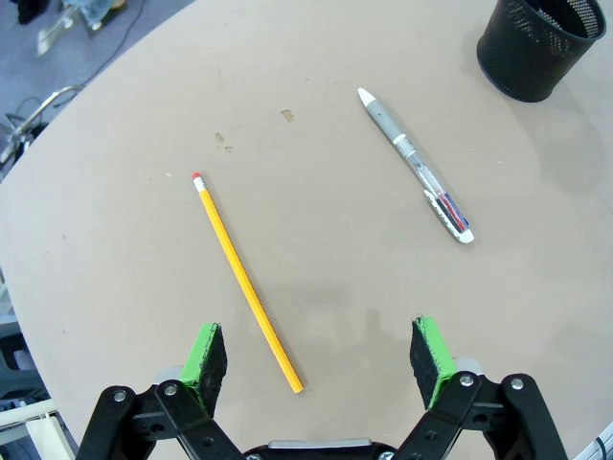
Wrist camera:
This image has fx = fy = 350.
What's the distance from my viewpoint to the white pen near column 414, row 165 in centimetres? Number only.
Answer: 24.3
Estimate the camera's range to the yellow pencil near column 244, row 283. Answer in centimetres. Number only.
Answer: 25.1
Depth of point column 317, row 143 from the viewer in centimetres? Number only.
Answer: 26.0
